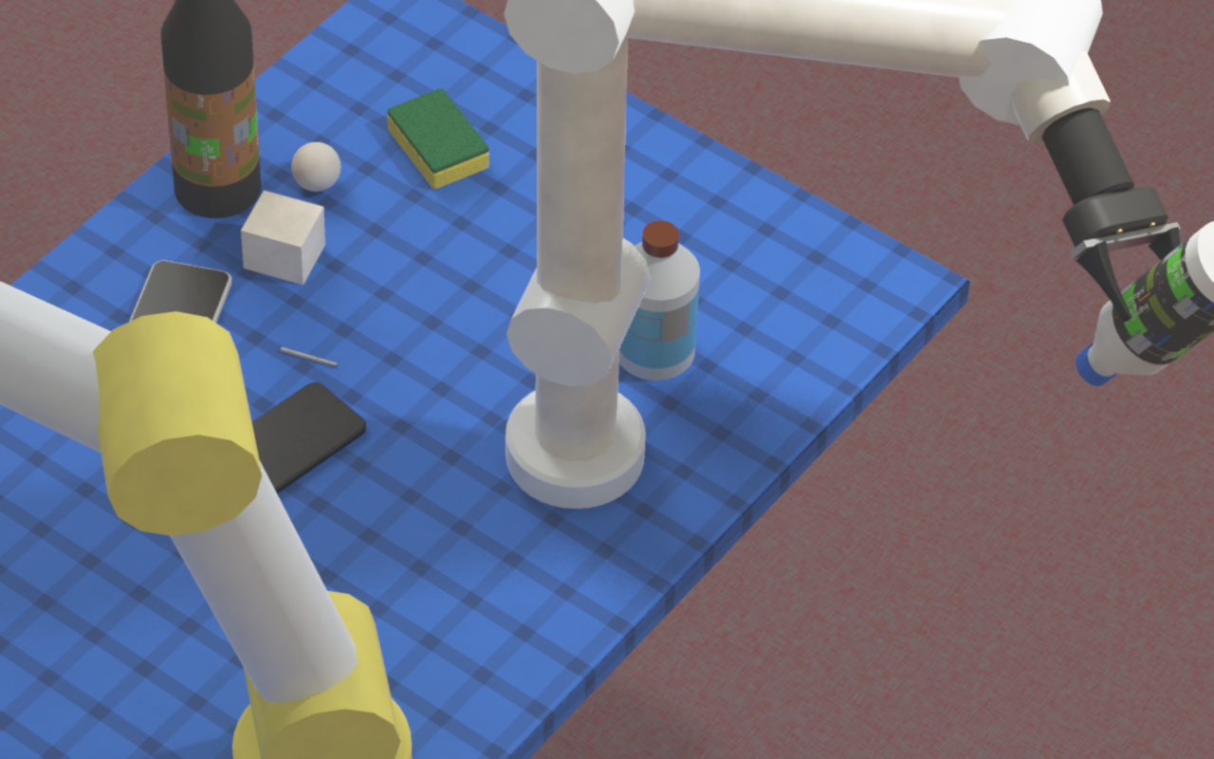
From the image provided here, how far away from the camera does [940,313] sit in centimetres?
334.0

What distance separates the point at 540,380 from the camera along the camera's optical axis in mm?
3126

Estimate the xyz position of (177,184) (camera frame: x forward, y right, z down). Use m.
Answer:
(3.382, -0.371, -0.168)

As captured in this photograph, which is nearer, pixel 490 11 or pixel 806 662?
pixel 806 662

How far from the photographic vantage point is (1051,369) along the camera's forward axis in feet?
14.159

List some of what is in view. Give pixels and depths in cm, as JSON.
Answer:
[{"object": "block", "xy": [283, 237], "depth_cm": 331.1}, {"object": "ball", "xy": [316, 166], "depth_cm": 338.1}]

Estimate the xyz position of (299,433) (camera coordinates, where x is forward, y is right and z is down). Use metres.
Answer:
(3.220, -0.253, 0.044)

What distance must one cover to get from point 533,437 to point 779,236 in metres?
0.338

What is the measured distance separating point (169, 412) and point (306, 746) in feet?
1.236

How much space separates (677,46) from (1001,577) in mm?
859

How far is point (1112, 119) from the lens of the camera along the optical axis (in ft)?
15.010

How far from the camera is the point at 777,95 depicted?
15.053 ft

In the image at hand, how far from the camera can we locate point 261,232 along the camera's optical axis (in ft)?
10.873

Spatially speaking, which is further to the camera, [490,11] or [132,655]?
[490,11]

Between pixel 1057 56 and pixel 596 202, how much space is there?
0.362m

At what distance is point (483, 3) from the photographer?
467.9 cm

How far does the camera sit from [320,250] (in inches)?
132.33

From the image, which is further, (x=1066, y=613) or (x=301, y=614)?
(x=1066, y=613)
